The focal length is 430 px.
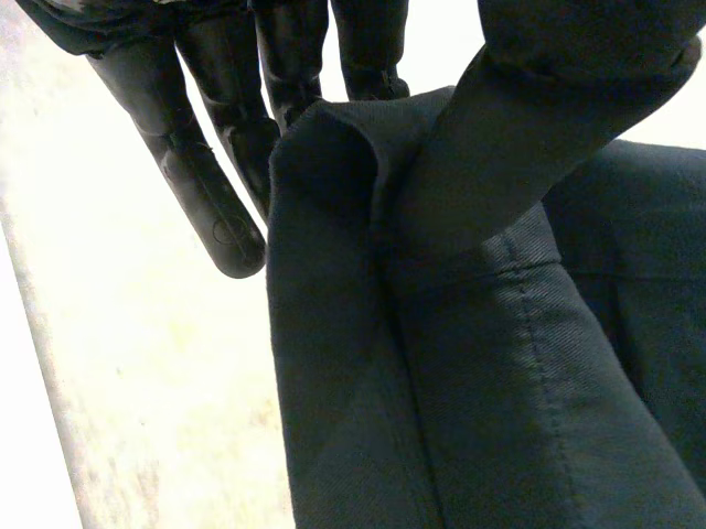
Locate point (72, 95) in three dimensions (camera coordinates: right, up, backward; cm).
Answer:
(-51.7, 31.8, -78.7)

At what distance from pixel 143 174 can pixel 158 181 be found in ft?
0.093

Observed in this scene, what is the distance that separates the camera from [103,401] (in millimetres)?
700

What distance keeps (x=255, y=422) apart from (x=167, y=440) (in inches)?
5.61

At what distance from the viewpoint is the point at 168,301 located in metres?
0.746

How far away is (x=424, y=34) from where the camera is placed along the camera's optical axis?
2.600 ft

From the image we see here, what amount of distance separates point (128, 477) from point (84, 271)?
13.73 inches

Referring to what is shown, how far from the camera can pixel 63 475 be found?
0.673 meters

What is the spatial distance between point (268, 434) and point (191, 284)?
0.290m

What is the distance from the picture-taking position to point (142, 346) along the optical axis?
72.5 cm

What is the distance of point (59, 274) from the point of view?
73.2 cm

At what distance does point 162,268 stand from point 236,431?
308 millimetres

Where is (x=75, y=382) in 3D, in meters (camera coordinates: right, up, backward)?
(-0.454, -0.188, -0.700)

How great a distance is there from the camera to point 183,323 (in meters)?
0.742

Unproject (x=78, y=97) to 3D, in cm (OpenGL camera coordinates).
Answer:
(-50.6, 31.4, -78.9)

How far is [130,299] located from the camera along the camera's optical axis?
739 millimetres

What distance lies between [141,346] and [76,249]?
0.206 meters

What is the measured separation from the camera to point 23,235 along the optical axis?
0.737m
